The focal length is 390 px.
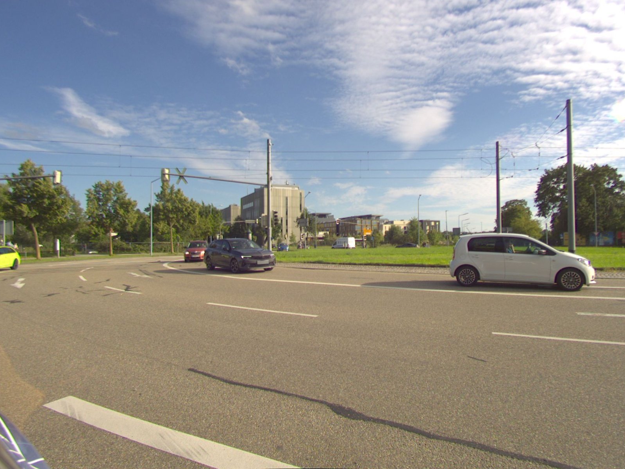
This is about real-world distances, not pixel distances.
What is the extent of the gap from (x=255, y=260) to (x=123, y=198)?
126ft

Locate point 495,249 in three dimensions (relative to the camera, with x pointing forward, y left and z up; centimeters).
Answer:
(1126, -528, -43)

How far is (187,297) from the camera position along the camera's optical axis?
10072 mm

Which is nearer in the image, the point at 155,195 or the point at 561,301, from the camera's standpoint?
the point at 561,301

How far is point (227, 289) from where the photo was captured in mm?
11277

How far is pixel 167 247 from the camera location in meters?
68.3

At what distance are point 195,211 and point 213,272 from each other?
41310 millimetres

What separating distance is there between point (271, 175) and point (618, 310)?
80.1ft

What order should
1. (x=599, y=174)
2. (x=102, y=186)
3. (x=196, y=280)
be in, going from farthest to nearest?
(x=599, y=174) → (x=102, y=186) → (x=196, y=280)

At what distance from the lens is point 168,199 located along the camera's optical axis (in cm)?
5581

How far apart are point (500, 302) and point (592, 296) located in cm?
245

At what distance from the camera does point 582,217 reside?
71879 mm

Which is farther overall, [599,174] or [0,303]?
[599,174]

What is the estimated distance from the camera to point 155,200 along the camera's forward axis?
185 ft

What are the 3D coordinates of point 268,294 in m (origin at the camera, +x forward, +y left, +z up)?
(10.00, 1.11, -1.51)

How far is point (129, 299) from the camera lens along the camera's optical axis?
32.0ft

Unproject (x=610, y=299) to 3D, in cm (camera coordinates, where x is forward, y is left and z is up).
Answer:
(843, -645, -136)

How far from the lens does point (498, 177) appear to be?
30.5m

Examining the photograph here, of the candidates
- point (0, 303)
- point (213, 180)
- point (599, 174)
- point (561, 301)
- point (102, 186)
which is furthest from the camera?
point (599, 174)

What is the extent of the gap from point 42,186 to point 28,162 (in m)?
3.47

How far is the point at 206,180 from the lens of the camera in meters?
28.2

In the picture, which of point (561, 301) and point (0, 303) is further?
point (0, 303)

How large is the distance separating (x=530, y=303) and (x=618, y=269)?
27.7ft
